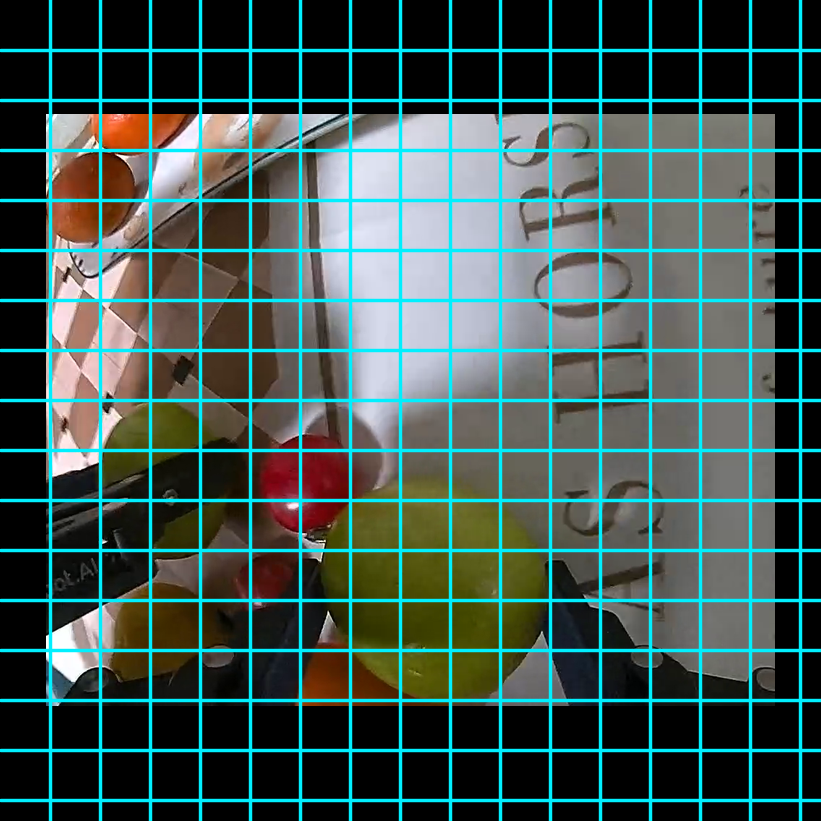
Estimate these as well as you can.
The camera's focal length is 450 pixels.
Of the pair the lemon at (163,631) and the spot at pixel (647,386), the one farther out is the lemon at (163,631).
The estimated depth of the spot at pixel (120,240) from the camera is 20.5 cm.
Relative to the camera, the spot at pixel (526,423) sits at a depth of 12.7 cm.
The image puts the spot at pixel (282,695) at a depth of 7.2 cm.
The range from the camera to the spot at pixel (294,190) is 16.5 cm.
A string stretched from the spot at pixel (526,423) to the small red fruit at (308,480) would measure 6.7 cm.
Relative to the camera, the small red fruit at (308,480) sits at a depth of 13.1 cm.
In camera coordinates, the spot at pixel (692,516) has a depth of 10.5 cm.
